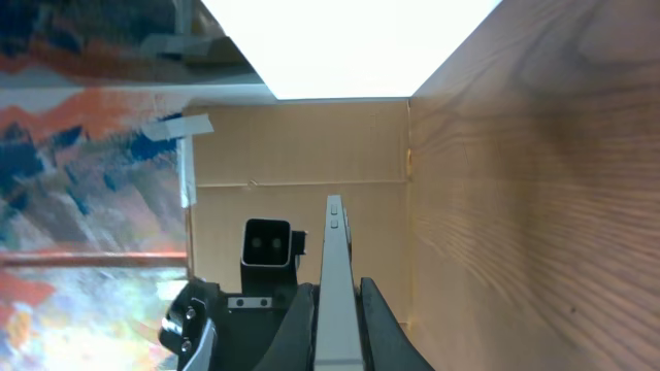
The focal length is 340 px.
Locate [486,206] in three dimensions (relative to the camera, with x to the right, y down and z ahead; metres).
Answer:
(0.212, 0.030, 0.444)

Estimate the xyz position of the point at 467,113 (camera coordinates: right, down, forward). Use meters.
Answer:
(0.210, -0.104, 0.498)

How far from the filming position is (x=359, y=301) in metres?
0.079

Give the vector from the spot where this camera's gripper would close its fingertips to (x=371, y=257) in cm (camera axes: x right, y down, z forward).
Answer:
(12.1, 16.2, 80.4)

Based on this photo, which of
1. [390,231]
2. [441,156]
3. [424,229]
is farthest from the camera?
[390,231]

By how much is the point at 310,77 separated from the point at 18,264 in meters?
1.000

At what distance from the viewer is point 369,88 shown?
2.601 feet

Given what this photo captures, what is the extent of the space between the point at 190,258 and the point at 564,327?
0.874 m

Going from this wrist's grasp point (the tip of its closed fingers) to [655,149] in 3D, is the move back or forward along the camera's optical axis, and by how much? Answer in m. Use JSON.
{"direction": "forward", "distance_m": 0.110}

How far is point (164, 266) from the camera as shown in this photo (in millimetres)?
941

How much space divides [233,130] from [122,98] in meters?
0.325

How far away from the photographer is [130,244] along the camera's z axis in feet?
3.090

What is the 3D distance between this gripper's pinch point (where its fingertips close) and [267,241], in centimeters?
20.8

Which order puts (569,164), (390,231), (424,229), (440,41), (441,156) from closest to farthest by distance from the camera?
(569,164) < (440,41) < (441,156) < (424,229) < (390,231)

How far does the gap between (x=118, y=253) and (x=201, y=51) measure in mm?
614

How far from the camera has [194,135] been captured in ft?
2.980

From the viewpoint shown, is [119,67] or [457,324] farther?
[119,67]

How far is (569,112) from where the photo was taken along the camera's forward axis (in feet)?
0.912

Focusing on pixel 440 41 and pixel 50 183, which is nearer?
pixel 440 41

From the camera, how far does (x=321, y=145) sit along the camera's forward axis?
888 millimetres

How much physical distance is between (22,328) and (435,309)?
115.5cm

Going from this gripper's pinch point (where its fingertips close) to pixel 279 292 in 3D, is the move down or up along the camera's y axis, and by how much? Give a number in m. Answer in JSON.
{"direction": "down", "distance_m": 0.055}

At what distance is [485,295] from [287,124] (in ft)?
2.056

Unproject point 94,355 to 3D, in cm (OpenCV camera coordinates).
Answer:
(-67.9, 50.1, 96.7)

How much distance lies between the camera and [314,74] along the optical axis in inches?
27.80

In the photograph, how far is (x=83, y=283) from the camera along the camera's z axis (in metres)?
0.955

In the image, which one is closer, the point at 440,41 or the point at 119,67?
the point at 440,41
